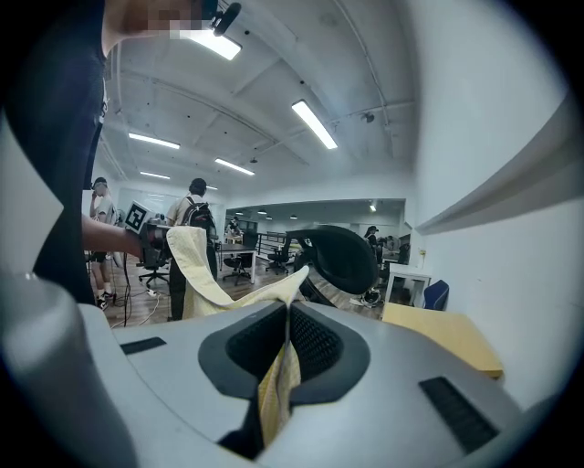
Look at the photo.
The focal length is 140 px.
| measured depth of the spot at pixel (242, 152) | 4.1m |
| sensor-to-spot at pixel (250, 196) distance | 5.9m |
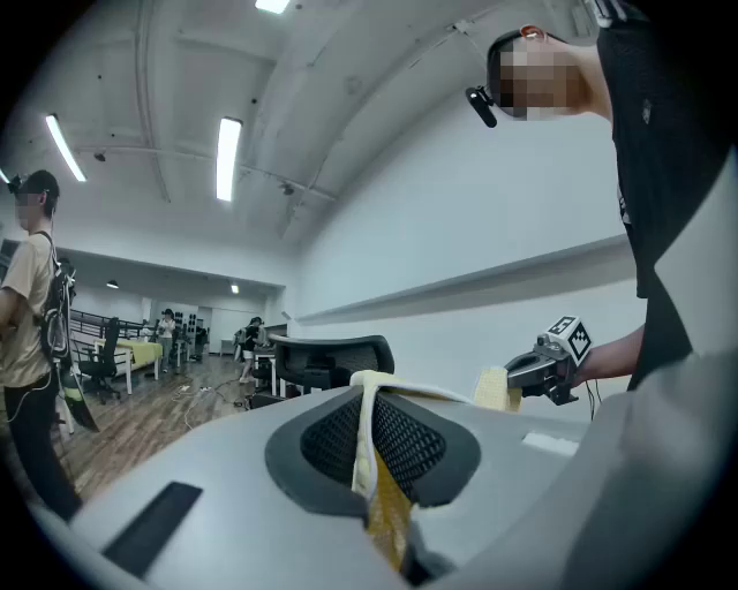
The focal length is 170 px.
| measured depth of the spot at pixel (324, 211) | 2.6m |
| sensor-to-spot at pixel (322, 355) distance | 0.4m |
